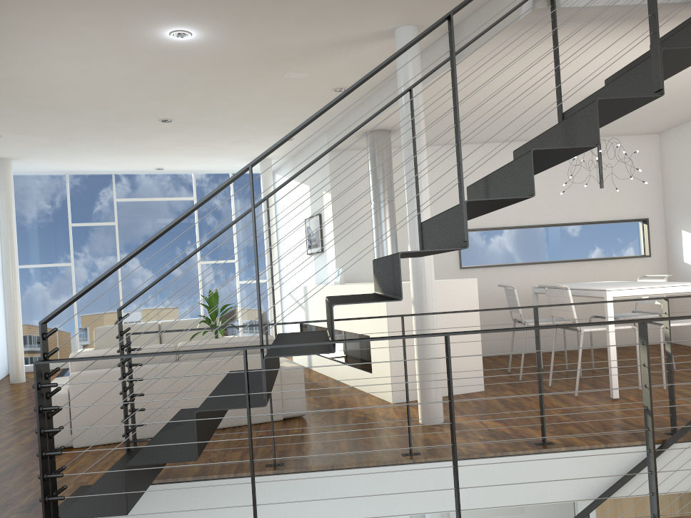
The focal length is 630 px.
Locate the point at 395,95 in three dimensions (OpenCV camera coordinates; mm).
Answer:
(383, -1240, 4845)

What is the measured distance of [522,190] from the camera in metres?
2.35

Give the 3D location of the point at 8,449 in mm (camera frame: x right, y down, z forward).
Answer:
(-2050, 1159, 3821)

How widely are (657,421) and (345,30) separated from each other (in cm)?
290

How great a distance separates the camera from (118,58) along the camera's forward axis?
4.08 m

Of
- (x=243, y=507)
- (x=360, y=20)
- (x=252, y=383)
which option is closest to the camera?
(x=252, y=383)

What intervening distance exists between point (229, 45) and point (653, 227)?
16.0ft

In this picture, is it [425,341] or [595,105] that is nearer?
[595,105]

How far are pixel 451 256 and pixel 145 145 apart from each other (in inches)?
133

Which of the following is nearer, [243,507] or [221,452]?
[243,507]

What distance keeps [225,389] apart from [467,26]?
2.60 metres

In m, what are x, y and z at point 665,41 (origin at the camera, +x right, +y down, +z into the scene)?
(1.33, -0.91, 2.66)

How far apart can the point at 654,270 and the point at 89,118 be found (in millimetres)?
5712

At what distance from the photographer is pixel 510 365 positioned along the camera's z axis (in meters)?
5.44

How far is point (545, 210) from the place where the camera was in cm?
659

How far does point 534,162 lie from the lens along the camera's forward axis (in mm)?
2512

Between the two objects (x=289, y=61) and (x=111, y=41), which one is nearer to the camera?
(x=111, y=41)

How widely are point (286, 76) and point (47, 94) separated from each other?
1781 mm

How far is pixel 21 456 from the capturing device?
143 inches

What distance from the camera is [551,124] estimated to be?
5.89 metres

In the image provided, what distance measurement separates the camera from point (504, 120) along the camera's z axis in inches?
221

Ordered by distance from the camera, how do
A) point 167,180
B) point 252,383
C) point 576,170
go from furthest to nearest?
point 167,180
point 576,170
point 252,383

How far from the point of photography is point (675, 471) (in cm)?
317
